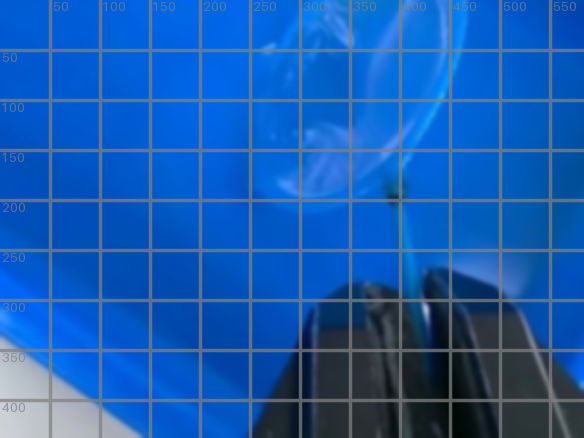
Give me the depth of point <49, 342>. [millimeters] 124 mm
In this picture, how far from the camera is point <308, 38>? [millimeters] 184 mm
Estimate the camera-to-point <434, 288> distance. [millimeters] 81 mm
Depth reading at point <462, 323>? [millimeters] 71 mm
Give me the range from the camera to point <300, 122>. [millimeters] 180 mm
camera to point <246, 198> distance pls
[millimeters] 187 mm
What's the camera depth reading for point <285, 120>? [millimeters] 183 mm
